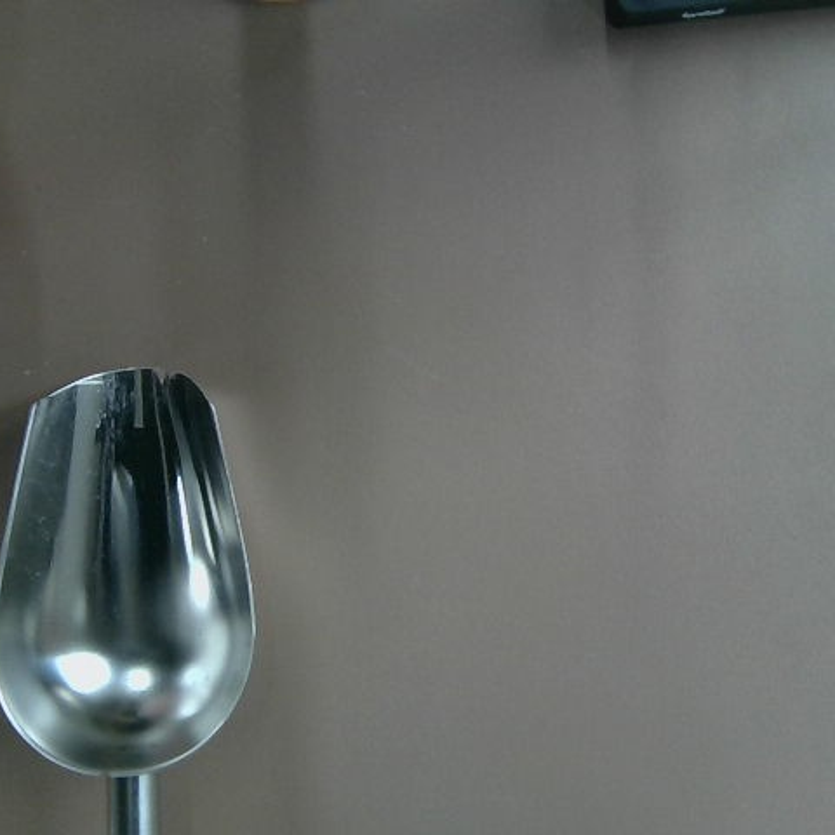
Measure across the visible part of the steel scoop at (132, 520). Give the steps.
True span: about 14.8 cm
Endpoints: (109, 774), (146, 368)
Apparent span = sqrt((146 - 109)^2 + (774 - 368)^2) = 408 px
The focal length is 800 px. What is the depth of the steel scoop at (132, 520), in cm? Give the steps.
Distance from the camera = focal length * true span / apparent span = 800 * 14.8 / 408 = 29.0 cm
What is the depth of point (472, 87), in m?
0.310
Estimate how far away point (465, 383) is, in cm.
32.2
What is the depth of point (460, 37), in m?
0.308
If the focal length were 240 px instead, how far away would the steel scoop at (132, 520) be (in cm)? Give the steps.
Distance from the camera = focal length * true span / apparent span = 240 * 14.8 / 408 = 8.7 cm
